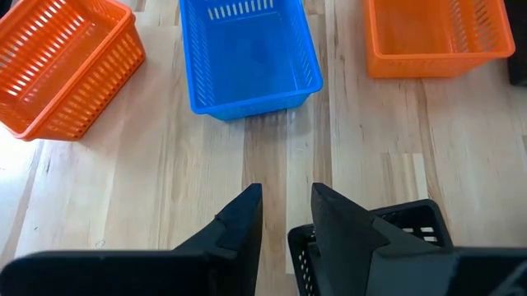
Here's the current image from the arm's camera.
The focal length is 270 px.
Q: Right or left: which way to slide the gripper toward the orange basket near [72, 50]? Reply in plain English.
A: With the gripper as reference, the orange basket near [72, 50] sits to the left.
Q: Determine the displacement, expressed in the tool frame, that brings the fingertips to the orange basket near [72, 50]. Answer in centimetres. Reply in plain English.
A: Using the gripper's own axes, the move from the fingertips to the orange basket near [72, 50] is 24.8 centimetres to the left, 6.1 centimetres up and 24.7 centimetres forward.
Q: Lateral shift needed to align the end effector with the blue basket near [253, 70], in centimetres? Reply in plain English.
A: The sideways correction needed to align the end effector with the blue basket near [253, 70] is 2.5 centimetres to the left.
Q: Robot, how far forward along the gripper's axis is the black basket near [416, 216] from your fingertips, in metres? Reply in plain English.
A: The along-axis distance from the fingertips to the black basket near [416, 216] works out to 0.080 metres.
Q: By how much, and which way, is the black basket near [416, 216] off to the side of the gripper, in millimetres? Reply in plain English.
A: The lateral move that lines the hand up with the black basket near [416, 216] is 107 millimetres to the right.
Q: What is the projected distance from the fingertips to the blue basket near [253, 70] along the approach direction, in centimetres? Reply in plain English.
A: The approach depth from the fingertips to the blue basket near [253, 70] is about 21.8 centimetres.
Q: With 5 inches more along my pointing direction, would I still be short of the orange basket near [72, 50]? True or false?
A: True
